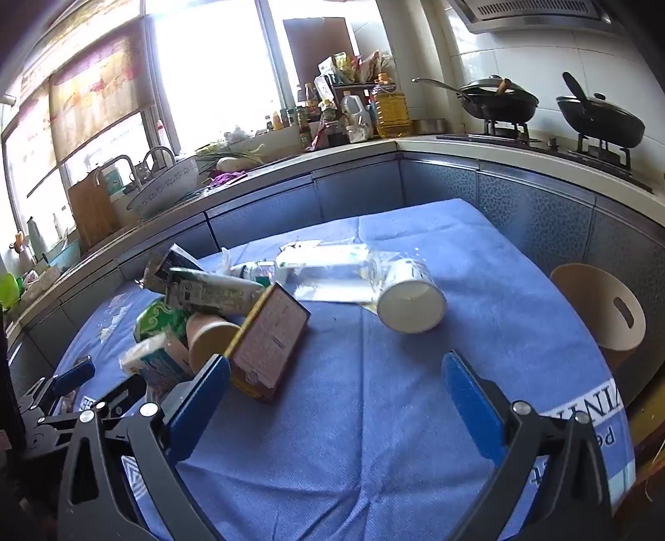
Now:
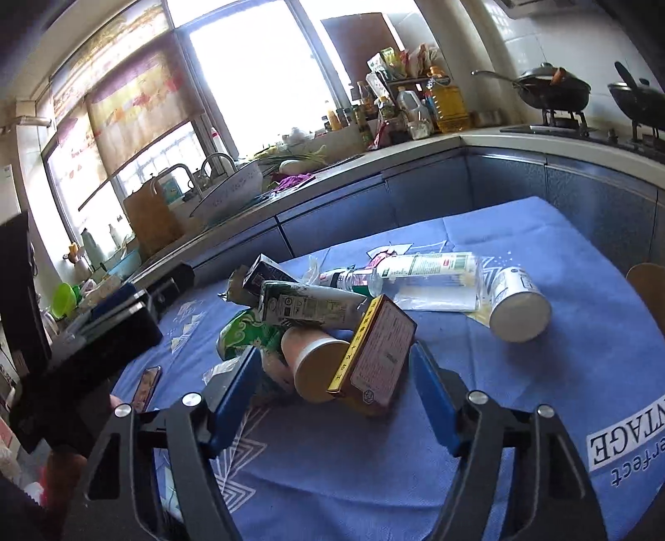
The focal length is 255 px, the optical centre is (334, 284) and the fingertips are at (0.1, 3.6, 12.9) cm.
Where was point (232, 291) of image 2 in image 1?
[147, 278]
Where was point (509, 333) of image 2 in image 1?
[400, 323]
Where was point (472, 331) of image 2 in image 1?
[365, 322]
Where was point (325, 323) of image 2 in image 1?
[222, 309]
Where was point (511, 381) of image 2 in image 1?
[402, 371]
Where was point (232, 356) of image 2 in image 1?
[143, 339]
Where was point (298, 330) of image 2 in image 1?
[199, 315]
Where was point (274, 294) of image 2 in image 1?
[175, 279]
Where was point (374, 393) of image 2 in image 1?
[258, 375]
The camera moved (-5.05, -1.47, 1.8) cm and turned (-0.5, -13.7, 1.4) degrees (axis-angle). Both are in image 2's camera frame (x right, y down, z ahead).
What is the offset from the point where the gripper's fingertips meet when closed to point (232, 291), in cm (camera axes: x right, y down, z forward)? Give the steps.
Match in image 1: (147, 278)
Lens distortion: too large to triangulate
Estimated depth ≈ 33.5 cm
Right of the camera ≈ -14.2 cm
Down from the camera ≈ 1.0 cm
Offset = (right, down, depth) - fingertips = (-14.2, 1.0, 33.5) - (0.1, 3.6, 12.9) = (-14.3, -2.6, 20.6) cm
Is that point where the fingertips would close? no
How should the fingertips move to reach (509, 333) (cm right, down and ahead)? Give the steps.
Match in image 1: (400, 323)
Lens distortion: too large to triangulate
Estimated depth ≈ 21.1 cm
Right of the camera ≈ 17.8 cm
Down from the camera ≈ 5.0 cm
Offset = (right, down, depth) - fingertips = (17.8, 5.0, 21.1) - (0.1, 3.6, 12.9) = (17.7, 1.4, 8.2) cm
Is that point where the fingertips would close? no
